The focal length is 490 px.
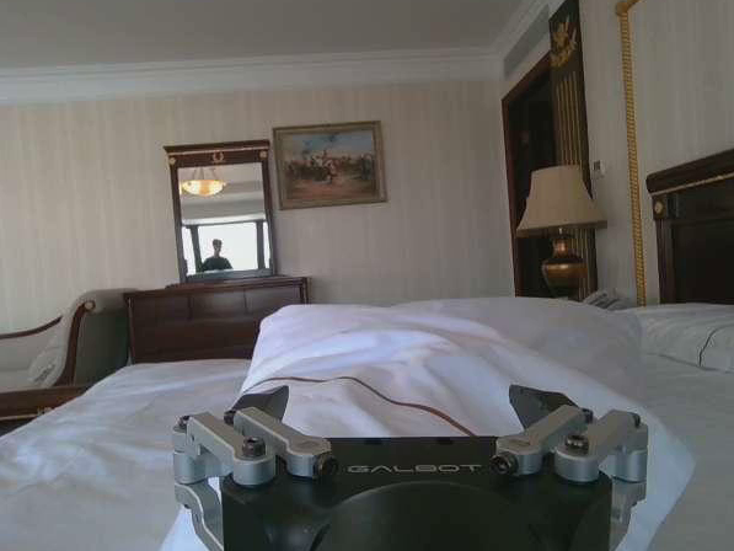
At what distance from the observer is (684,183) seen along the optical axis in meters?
1.794

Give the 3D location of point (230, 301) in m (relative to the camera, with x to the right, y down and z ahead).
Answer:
(-0.875, 0.172, 3.130)

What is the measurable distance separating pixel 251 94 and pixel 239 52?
11.38 inches

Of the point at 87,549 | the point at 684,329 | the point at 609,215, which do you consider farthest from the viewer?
the point at 609,215

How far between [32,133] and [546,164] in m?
3.712

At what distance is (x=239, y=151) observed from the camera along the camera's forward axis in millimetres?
3539

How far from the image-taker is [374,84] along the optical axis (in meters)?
3.680

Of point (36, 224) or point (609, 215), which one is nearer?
point (609, 215)

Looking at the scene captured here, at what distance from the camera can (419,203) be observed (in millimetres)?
3711

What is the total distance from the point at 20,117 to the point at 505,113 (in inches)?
138.18

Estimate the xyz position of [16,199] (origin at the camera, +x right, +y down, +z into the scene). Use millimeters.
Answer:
(-2507, -541, 3491)

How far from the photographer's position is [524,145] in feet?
11.842

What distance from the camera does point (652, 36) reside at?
200.8 centimetres

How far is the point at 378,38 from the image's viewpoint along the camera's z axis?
11.288 feet

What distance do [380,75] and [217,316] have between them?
214.2 centimetres

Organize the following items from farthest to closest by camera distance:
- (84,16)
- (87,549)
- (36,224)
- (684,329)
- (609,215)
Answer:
1. (36,224)
2. (84,16)
3. (609,215)
4. (684,329)
5. (87,549)

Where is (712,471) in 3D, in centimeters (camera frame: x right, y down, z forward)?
(50.0, 28.4, 68.5)

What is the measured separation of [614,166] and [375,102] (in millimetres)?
1922

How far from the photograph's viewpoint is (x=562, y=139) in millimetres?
2795

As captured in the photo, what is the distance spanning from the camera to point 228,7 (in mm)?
2904

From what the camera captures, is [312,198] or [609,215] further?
[312,198]

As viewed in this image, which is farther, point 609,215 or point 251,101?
point 251,101

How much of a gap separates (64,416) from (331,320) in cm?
90.7
